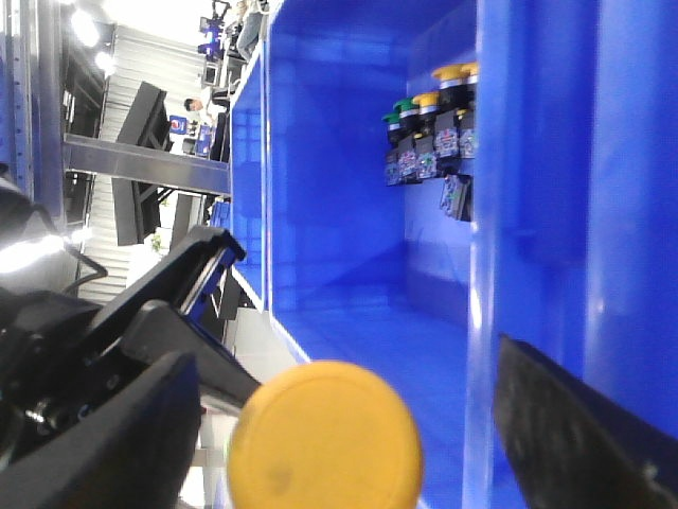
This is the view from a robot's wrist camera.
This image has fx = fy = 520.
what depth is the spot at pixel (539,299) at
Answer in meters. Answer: 0.156
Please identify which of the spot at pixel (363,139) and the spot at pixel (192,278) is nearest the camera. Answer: spot at pixel (192,278)
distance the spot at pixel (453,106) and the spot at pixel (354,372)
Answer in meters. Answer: 0.363
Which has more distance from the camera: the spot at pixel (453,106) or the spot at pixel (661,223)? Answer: spot at pixel (453,106)
